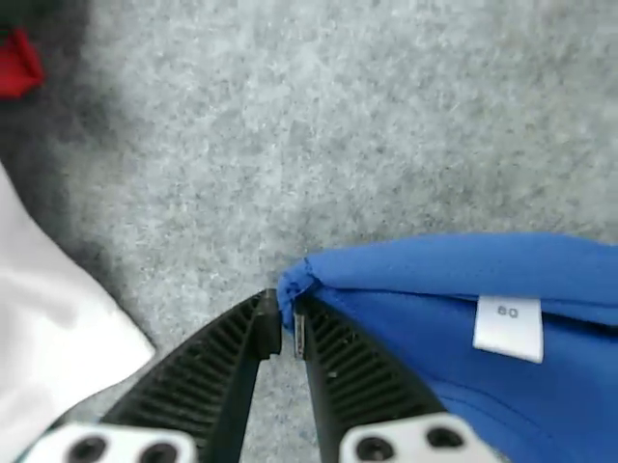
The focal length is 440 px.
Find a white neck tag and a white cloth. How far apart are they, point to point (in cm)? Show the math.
White neck tag: at (507, 326), depth: about 11.0 cm
White cloth: at (48, 318), depth: about 12.9 cm
Offset across the image: about 12.5 cm
Depth offset = 12.9 - 11.0 = 1.9 cm
Distance = sqrt(offset across the image^2 + depth offset^2) = sqrt(12.5^2 + 1.9^2) = 12.6 cm
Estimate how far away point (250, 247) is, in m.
0.126
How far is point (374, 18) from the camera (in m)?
0.116
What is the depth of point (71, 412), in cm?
13.4
